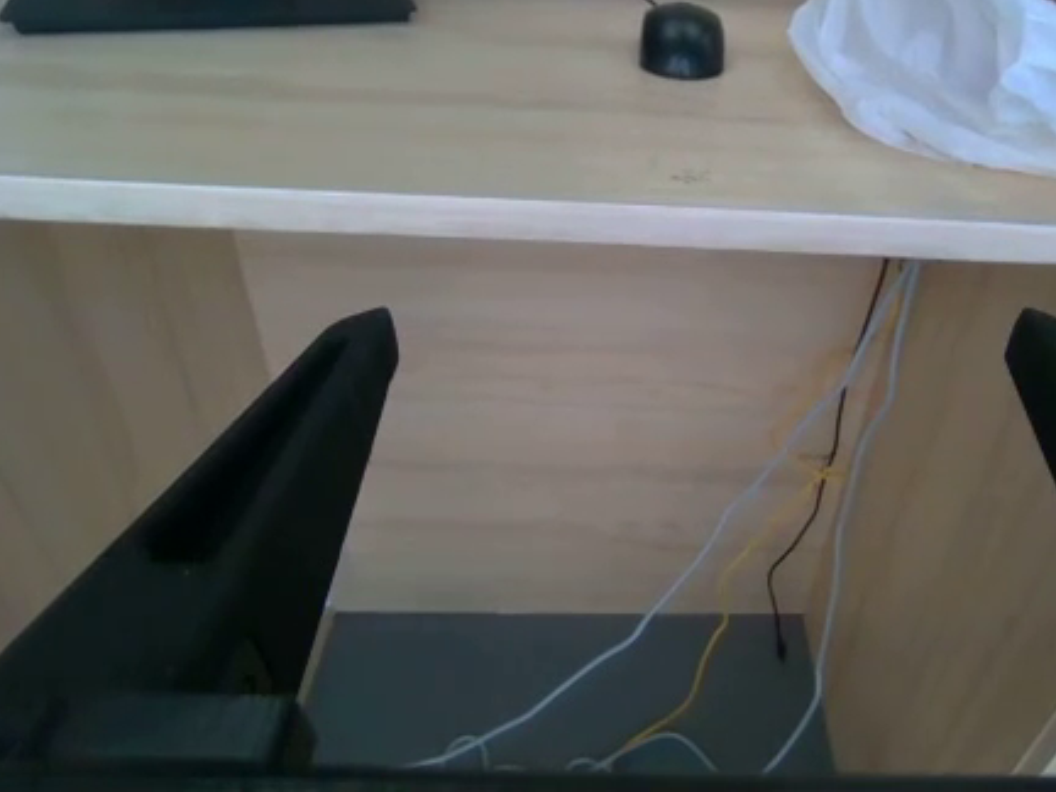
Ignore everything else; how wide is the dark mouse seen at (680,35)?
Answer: 46 millimetres
